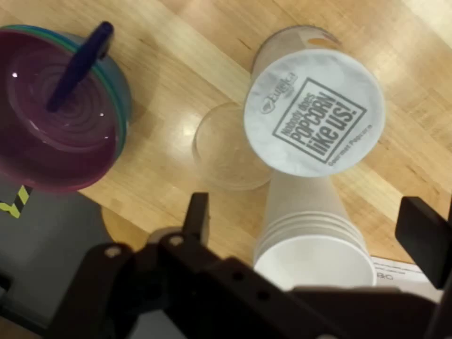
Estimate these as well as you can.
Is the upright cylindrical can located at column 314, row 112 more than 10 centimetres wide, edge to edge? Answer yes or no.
No.
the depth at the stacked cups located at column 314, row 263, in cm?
21.7 centimetres.
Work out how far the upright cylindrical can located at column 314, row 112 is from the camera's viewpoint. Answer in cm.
18.9 centimetres.
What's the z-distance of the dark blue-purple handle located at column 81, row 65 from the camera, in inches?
7.7 inches.
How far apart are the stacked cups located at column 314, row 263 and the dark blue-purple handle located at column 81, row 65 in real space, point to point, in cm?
18.2 centimetres.
